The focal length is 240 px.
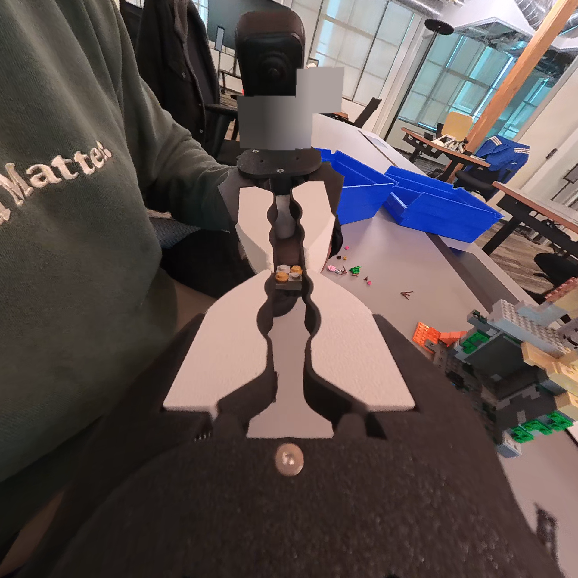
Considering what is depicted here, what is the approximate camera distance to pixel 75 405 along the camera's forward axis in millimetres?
150

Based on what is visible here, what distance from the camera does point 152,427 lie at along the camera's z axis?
58 millimetres

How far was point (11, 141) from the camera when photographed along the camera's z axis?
0.387 feet

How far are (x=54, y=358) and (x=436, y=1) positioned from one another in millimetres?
7510

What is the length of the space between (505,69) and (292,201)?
7.936 metres

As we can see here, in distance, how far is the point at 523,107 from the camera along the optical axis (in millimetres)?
4511

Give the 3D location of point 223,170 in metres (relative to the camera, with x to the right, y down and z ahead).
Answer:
(-0.083, -0.151, 0.308)

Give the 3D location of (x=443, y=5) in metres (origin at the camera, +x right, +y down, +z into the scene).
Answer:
(2.894, -5.301, 4.540)

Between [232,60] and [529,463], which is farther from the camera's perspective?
[232,60]

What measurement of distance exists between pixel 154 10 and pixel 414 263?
4.173 feet

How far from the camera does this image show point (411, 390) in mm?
67

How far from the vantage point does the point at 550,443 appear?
28.7cm

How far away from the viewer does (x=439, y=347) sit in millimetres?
345

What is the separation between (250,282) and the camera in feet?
0.374

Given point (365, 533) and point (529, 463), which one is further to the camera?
point (529, 463)

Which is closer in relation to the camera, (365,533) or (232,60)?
(365,533)

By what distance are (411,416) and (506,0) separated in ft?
21.399
